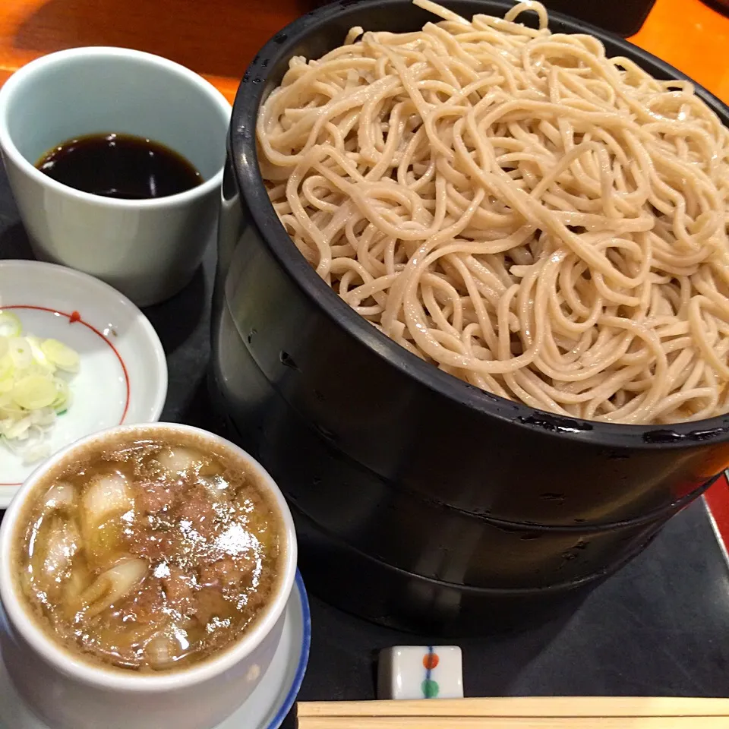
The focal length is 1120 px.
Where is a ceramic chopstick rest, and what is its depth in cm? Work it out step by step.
Pixel: (420, 672)
Edges: (377, 673), (462, 671)
Apparent span = sqrt((462 - 377)^2 + (673 - 671)^2) = 85 px
Physical span ≈ 2.5 cm
Depth = focal length * physical span / apparent span = 1120 * 2.5 / 85 = 32.9 cm
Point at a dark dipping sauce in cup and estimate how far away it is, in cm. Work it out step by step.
Pixel: (119, 167)
Edges: (40, 158), (201, 176)
Apparent span = sqrt((201 - 40)^2 + (176 - 158)^2) = 162 px
Physical span ≈ 5.9 cm
Depth = focal length * physical span / apparent span = 1120 * 5.9 / 162 = 40.8 cm
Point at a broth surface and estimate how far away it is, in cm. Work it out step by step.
Pixel: (149, 553)
Edges: (19, 573), (281, 532)
Apparent span = sqrt((281 - 19)^2 + (573 - 532)^2) = 265 px
Physical span ≈ 6.8 cm
Depth = focal length * physical span / apparent span = 1120 * 6.8 / 265 = 28.7 cm
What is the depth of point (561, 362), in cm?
29.5
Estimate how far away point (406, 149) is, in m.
0.318
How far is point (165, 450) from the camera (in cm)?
30.2
